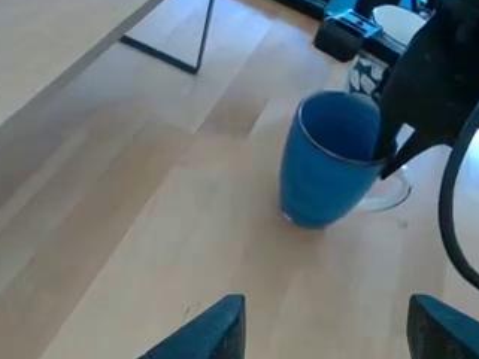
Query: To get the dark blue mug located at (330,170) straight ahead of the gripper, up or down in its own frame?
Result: down
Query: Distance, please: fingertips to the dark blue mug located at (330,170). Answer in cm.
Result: around 28.6 centimeters
